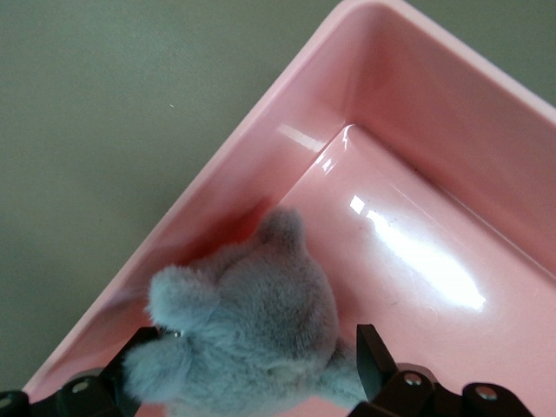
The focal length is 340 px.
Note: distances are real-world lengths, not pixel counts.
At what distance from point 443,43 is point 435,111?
0.037 m

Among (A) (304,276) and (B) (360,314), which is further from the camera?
(B) (360,314)

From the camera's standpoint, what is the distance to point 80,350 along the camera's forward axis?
13.1 cm

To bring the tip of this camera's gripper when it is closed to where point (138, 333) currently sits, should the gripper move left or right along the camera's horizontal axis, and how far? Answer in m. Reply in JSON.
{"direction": "left", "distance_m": 0.049}

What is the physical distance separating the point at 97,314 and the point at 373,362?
102 mm

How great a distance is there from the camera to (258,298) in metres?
0.136

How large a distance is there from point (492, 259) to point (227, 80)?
19.1 centimetres

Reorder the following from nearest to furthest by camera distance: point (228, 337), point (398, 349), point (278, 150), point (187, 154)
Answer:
point (228, 337), point (278, 150), point (398, 349), point (187, 154)

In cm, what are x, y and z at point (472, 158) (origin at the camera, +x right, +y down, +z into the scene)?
(8.4, -2.2, 14.5)

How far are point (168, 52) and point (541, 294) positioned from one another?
0.268m

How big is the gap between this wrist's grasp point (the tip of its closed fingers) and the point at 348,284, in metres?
0.063

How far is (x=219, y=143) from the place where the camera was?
8.48 inches

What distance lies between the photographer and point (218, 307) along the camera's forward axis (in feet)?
0.422

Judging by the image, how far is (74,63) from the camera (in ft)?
0.772

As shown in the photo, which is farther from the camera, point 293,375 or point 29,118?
point 29,118

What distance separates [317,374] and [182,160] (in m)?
0.150

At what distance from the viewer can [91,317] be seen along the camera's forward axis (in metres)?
0.120

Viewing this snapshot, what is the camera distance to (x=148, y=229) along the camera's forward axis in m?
0.221

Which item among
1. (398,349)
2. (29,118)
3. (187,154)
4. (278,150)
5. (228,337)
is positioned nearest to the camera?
(228,337)

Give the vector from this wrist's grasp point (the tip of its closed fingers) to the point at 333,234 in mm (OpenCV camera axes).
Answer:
(42, -45, 37)

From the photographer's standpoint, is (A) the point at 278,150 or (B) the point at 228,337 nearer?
(B) the point at 228,337

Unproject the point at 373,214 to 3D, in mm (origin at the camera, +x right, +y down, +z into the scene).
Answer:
(55, 3, 197)

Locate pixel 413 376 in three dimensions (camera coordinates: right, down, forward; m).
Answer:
(0.042, 0.052, 0.104)

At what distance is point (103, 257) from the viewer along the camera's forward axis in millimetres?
226

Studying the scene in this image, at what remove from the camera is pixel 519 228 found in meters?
0.169

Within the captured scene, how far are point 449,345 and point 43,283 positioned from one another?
266mm

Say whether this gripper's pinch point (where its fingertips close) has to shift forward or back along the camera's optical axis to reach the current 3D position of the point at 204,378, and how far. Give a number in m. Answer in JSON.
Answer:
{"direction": "back", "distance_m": 0.035}
